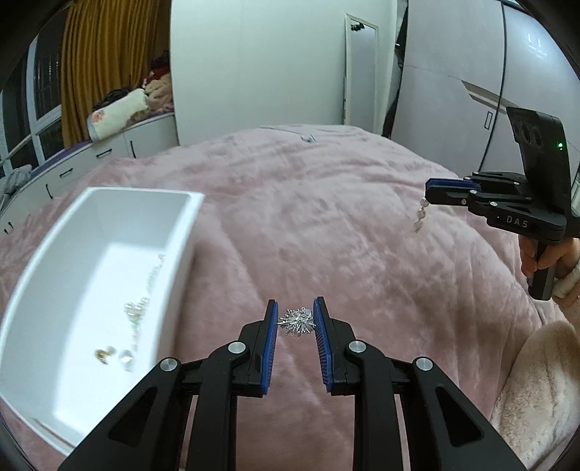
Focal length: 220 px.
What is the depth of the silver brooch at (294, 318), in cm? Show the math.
Actual size ≈ 1.6 cm
Endpoints: (293, 309), (298, 337)
Apparent size = sqrt((298 - 293)^2 + (337 - 309)^2) = 28 px
Distance from the camera = focal length * actual size / apparent size = 220 * 1.6 / 28 = 12.6 cm
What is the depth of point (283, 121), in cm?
129.5
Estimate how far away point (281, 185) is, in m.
0.455
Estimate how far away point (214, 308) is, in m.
0.235
